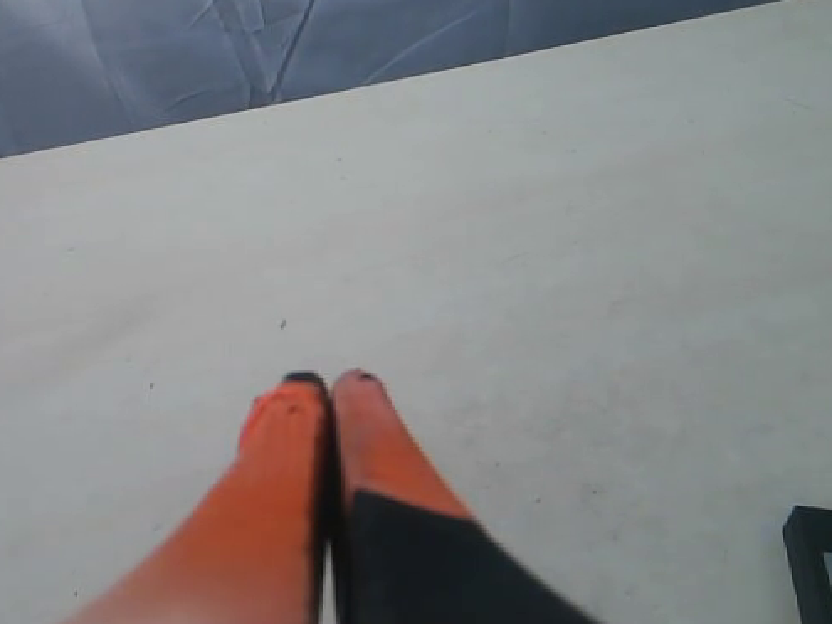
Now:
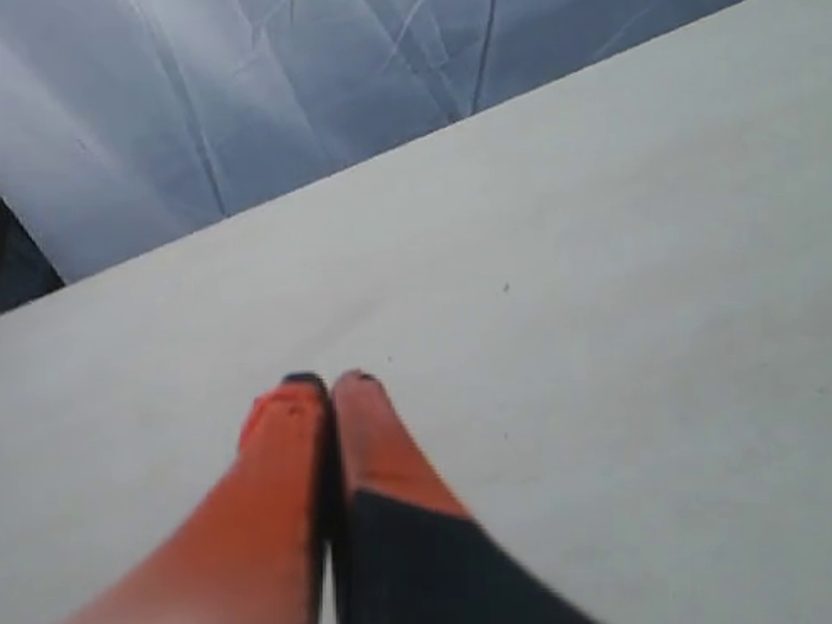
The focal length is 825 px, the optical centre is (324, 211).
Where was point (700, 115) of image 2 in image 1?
[489, 174]
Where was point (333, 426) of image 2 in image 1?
on the gripper
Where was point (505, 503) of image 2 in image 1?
hidden
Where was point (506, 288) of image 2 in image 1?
[283, 332]
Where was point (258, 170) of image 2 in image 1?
[32, 99]
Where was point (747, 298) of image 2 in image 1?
[497, 394]
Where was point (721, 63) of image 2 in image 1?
[517, 119]
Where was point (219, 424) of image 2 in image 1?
out of view
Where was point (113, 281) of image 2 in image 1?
out of view
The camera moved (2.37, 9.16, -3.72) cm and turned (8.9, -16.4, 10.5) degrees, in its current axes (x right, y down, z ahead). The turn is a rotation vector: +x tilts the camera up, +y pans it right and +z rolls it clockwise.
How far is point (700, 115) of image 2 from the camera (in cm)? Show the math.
Match in image 1: (489, 174)
Lens distortion: small
Without the rotation = (489, 174) rotated by (-8.9, 16.4, -10.5) degrees = (758, 249)
Disparity in y = 249 − 115 = 134 px
Pixels from centre = 249 − 211 = 38 px
Depth = (focal length × move down − pixels from centre × move ahead) ÷ disparity = (825 × 9.16 − 38 × (-3.72)) ÷ 134 = (7557 − (-141.36)) ÷ 134 = 7698.36 ÷ 134 = 57.5 cm
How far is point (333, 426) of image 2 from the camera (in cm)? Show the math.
Match in image 1: it moves with the camera, so can't triangulate
Estimated depth ≈ 10.0 cm
